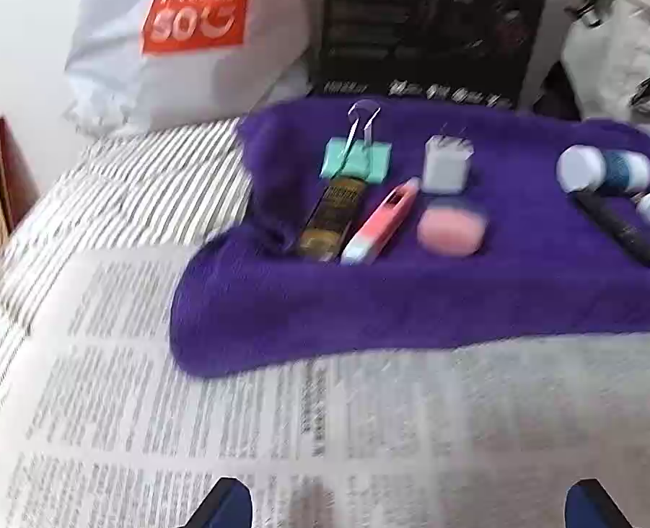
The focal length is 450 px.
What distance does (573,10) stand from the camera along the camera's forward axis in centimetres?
38.5

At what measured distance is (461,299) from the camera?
0.572 ft

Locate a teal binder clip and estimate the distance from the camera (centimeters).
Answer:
(355, 159), 28.9 centimeters

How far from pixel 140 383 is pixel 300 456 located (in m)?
0.079

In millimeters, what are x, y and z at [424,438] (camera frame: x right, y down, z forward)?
(36, 64, 152)

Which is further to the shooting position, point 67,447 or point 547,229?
point 547,229

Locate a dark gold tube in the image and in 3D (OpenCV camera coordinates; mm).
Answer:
(333, 217), at (4, -25, 241)

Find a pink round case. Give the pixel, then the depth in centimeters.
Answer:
(450, 229), 22.4 centimeters

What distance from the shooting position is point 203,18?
1.017 feet

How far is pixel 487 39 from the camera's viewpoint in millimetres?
381

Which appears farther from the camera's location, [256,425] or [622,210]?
[622,210]

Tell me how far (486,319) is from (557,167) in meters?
0.213

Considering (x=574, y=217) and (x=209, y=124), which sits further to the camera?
(x=209, y=124)

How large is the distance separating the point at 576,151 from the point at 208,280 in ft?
0.884

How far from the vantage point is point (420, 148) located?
329 millimetres

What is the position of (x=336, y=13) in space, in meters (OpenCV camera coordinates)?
(-0.001, -0.244, 0.380)

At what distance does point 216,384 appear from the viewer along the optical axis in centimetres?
17.5

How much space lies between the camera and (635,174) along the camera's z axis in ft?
0.929

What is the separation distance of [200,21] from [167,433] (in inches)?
12.09

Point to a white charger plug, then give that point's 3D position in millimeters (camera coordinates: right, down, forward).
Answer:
[446, 164], at (75, -65, 272)

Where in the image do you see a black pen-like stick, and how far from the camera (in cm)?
(622, 228), 24.4 cm

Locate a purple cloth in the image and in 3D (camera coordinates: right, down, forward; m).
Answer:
(452, 304), at (0.052, 0.016, 0.176)

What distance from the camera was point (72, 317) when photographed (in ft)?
0.672
